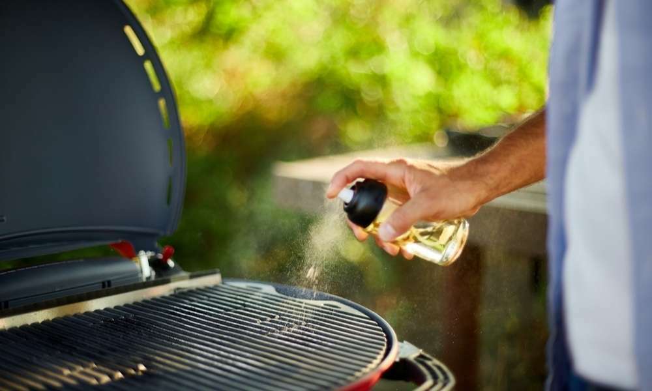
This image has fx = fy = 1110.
How far off is the bottle cap from whoever took this picture? Tell me briefly.

Estimated at 1.126 m.

How far off is the spray bottle at (418, 235) from whoever took this picture? Tell me briefly.

Estimated at 1.249 m.

How far off is the spot at (176, 156) from whoever took this picture? Tell me briefly.

Estimated at 1.349 m.

How far off is the spot at (574, 272) from whoever took this picture? Tell me briefly.

Estimated at 0.893 m.

How far off is the spot at (609, 328) from whoever took this picture? Tell me briefly.

Estimated at 0.878 m.

How far off is the spot at (115, 296) from whoever took this picture? Tell me briefly.

Estimated at 1.230 m.

how far apart the spray bottle at (418, 235) and the bottle cap at (364, 201)
Tell me briefly.

The distance is about 0.145 m.

